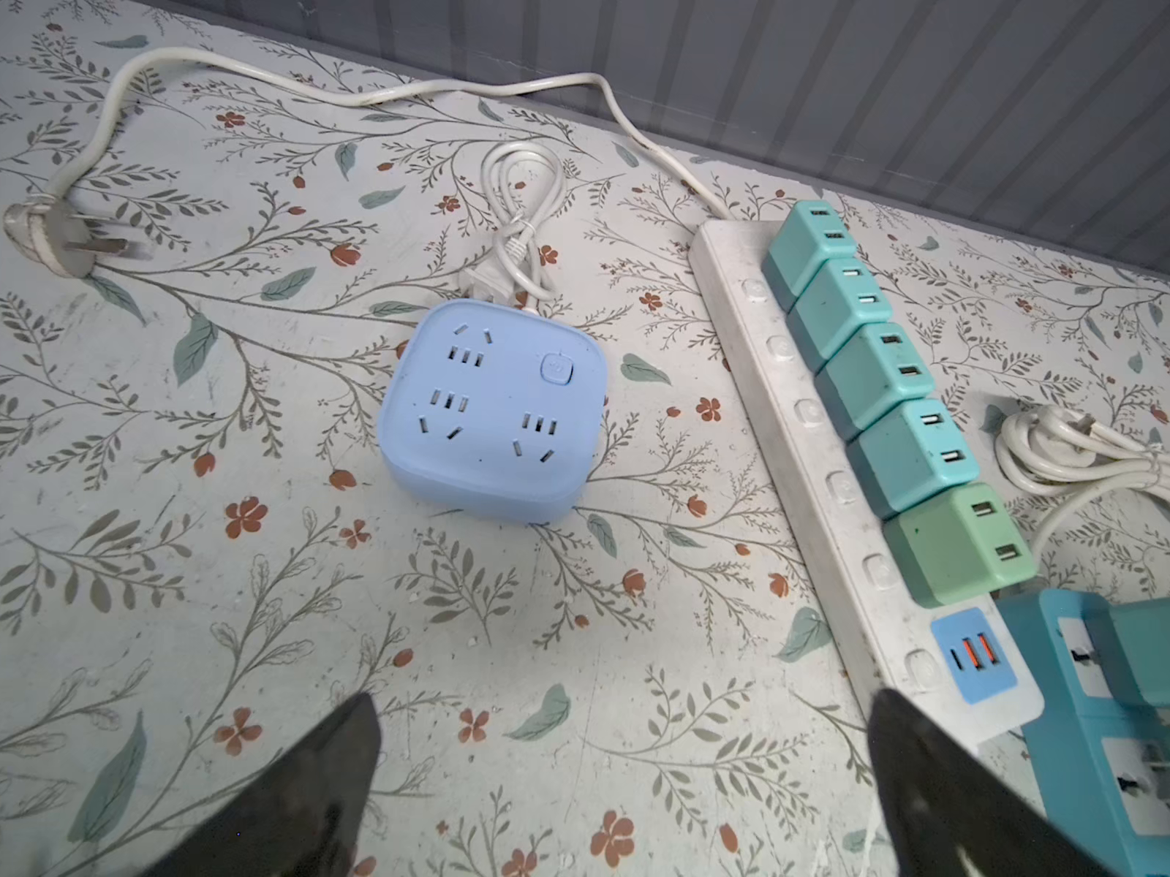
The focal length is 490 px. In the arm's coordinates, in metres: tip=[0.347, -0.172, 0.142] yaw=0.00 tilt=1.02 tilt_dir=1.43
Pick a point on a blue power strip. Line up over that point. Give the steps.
Blue power strip: pixel (1116, 796)
Where the gripper would land: (547, 741)
Error right in the image ≈ 0.248 m
Error up in the image ≈ -0.023 m
Image right, in the arm's axes = (cos(yaw), sin(yaw)) = (cos(0.00), sin(0.00)) = (1.000, 0.000)
Image up, in the arm's axes = (-sin(yaw), cos(yaw)) = (0.000, 1.000)
Move = error right × image right + error up × image up = 0.248 × (1.000, 0.000) + (-0.023) × (0.000, 1.000) = (0.248, -0.023) m
Target = tip + move = (0.347, -0.172) + (0.248, -0.023) = (0.595, -0.195) m
Length of the move = √(0.248² + (-0.023)²) = 0.249 m
Lined up before the move (within 0.02 m)? 0.249 ≥ 0.02, so no
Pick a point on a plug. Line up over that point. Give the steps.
Plug: pixel (872, 376)
Where the gripper would land: (547, 741)
Error right in the image ≈ 0.144 m
Error up in the image ≈ 0.144 m
Image right, in the arm's axes = (cos(yaw), sin(yaw)) = (cos(0.00), sin(0.00)) = (1.000, 0.000)
Image up, in the arm's axes = (-sin(yaw), cos(yaw)) = (0.000, 1.000)
Move = error right × image right + error up × image up = 0.144 × (1.000, 0.000) + 0.144 × (0.000, 1.000) = (0.144, 0.144) m
Target = tip + move = (0.347, -0.172) + (0.144, 0.144) = (0.491, -0.028) m
Length of the move = √(0.144² + 0.144²) = 0.204 m
Lined up before the move (within 0.02 m)? 0.204 ≥ 0.02, so no
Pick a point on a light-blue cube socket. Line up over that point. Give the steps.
Light-blue cube socket: pixel (814, 239)
Where the gripper would land: (547, 741)
Error right in the image ≈ 0.123 m
Error up in the image ≈ 0.221 m
Image right, in the arm's axes = (cos(yaw), sin(yaw)) = (cos(0.00), sin(0.00)) = (1.000, 0.000)
Image up, in the arm's axes = (-sin(yaw), cos(yaw)) = (0.000, 1.000)
Move = error right × image right + error up × image up = 0.123 × (1.000, 0.000) + 0.221 × (0.000, 1.000) = (0.123, 0.221) m
Target = tip + move = (0.347, -0.172) + (0.123, 0.221) = (0.470, 0.049) m
Length of the move = √(0.123² + 0.221²) = 0.253 m
Lined up before the move (within 0.02 m)? 0.253 ≥ 0.02, so no
